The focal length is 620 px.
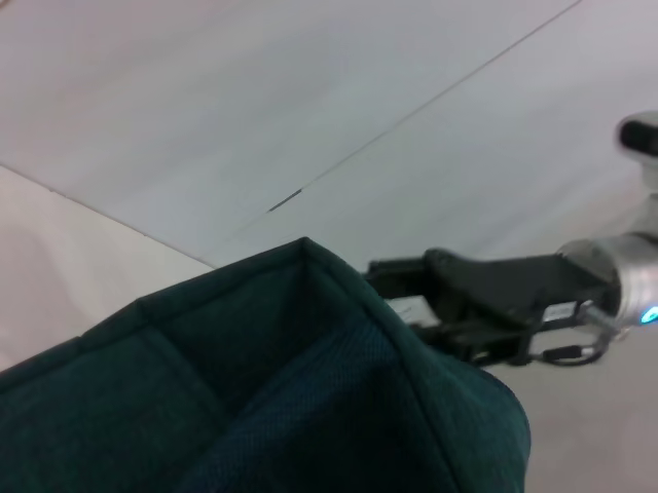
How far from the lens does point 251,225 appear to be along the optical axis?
0.701 meters

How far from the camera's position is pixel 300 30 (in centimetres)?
47.3

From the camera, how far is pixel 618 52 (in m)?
0.737

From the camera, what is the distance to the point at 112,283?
1.693ft

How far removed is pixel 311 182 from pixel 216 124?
6.85 inches

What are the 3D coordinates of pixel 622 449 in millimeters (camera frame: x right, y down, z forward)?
(710, 475, 1497)

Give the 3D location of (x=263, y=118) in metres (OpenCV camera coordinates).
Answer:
(-0.051, -0.114, 0.545)

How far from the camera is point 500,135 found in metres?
0.779

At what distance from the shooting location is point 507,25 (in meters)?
0.588

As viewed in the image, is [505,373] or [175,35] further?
[505,373]

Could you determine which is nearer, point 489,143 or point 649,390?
point 489,143

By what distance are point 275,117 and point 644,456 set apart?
1.369 m

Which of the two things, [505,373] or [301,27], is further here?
[505,373]

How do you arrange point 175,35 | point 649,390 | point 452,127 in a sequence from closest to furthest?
point 175,35 < point 452,127 < point 649,390

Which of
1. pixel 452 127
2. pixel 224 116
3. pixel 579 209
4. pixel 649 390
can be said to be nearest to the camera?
pixel 224 116

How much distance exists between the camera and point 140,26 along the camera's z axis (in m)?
0.408

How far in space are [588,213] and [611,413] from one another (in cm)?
52.7

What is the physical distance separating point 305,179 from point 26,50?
0.326 meters

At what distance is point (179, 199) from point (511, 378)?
1.197 metres

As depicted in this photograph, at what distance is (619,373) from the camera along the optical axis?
150.4cm

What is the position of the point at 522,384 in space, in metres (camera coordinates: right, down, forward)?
(0.494, 0.335, 1.555)

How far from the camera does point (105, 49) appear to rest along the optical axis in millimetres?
411
